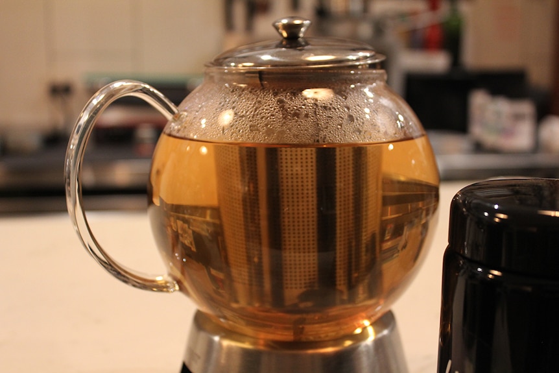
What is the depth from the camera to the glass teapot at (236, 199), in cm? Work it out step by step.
Edge pixels: (64, 178), (438, 178)
Real size across the line of sight ≈ 26.0 cm
Apparent size = 438 - 64 = 374 px
Focal length ≈ 570 px
Distance = focal length * real size / apparent size = 570 * 26.0 / 374 = 39.6 cm
